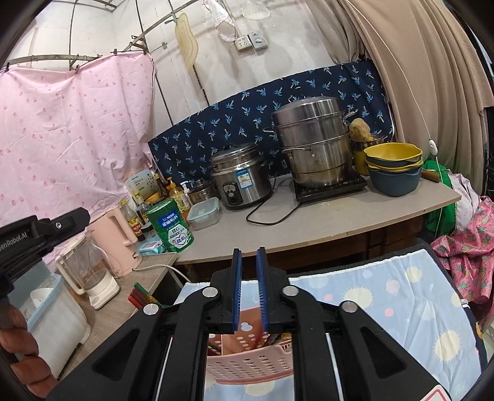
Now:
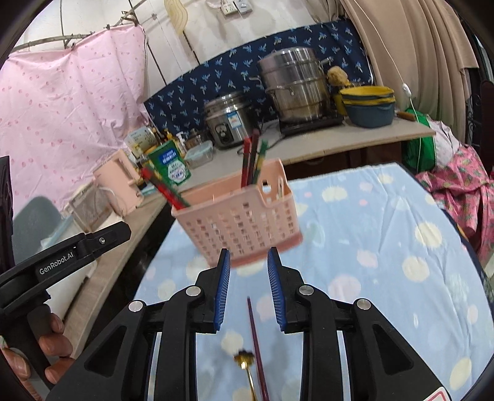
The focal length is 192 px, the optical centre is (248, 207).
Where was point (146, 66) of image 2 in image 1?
[152, 101]
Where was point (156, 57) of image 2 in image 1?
[163, 91]
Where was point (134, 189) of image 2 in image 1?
[131, 250]
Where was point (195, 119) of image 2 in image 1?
[201, 167]
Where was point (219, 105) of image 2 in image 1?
[228, 160]
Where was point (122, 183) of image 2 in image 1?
[118, 242]
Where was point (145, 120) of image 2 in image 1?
[149, 162]
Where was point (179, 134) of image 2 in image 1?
[184, 183]
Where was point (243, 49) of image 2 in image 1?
[256, 91]
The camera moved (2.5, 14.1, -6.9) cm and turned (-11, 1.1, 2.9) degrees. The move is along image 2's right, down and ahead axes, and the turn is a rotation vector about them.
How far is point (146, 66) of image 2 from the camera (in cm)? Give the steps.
Match in image 1: (152, 101)
Lens distortion: too large to triangulate
Depth: about 95.3 cm
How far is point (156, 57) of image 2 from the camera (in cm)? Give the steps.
Match in image 1: (163, 91)
Lens distortion: too large to triangulate
Depth: about 92.3 cm
